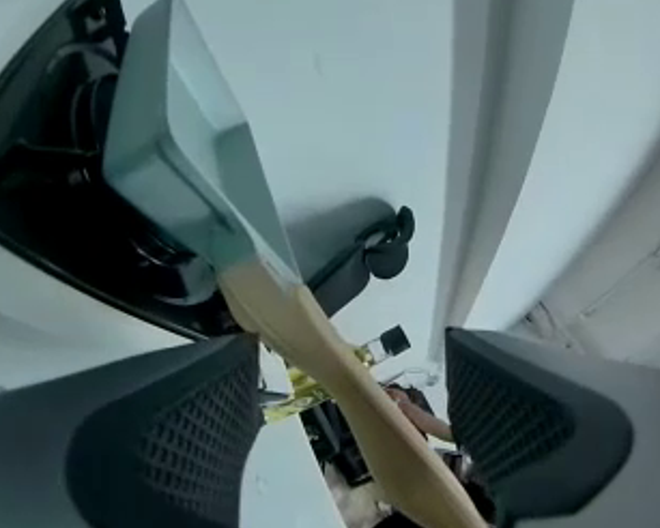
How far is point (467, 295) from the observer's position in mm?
1601

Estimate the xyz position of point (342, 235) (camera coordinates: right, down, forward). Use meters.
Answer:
(0.034, -0.077, 0.882)

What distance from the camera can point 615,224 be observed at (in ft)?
6.559

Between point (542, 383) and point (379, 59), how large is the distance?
56.8cm

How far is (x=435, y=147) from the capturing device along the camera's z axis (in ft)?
2.397

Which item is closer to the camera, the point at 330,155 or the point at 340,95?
the point at 340,95

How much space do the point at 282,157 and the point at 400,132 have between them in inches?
10.45

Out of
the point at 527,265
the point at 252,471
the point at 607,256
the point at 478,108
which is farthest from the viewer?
the point at 607,256

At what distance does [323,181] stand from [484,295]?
3.996ft

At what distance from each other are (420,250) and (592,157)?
2.279 ft

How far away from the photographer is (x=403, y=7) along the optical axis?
0.409 metres

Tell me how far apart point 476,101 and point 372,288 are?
2.534 feet

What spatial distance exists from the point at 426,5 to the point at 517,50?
0.251 m

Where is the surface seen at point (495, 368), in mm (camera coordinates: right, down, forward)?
(39, 27, 75)

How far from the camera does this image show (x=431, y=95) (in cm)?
58.9

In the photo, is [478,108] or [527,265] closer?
[478,108]

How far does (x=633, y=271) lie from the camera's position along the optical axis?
2075mm

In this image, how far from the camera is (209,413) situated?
3.01 inches

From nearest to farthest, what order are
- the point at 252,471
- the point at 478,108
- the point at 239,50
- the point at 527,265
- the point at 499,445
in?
the point at 499,445, the point at 252,471, the point at 239,50, the point at 478,108, the point at 527,265

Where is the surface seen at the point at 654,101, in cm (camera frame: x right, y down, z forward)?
(125.8, -54.0, 79.2)

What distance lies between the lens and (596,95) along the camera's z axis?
57.1cm

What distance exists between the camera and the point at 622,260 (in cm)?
212.1

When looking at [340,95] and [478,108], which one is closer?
[340,95]
